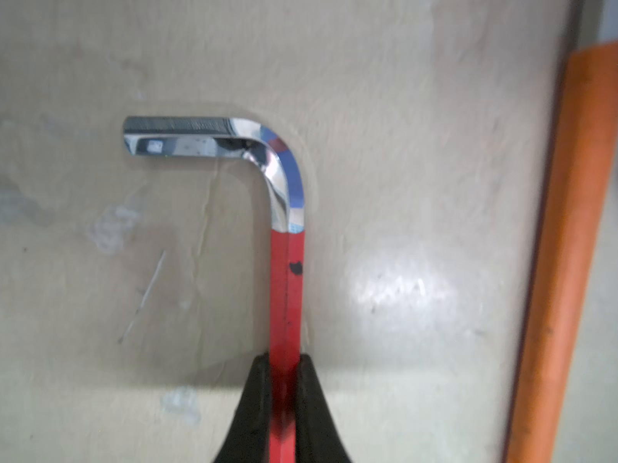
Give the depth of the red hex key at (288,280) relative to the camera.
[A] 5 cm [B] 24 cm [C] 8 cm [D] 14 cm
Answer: [C] 8 cm
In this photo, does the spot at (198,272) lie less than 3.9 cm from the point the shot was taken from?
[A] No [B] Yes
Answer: [A] No
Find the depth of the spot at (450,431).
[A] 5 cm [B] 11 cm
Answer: [B] 11 cm
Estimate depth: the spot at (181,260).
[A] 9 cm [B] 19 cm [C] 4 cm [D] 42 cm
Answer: [A] 9 cm
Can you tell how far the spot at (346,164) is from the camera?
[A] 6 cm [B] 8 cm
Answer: [B] 8 cm
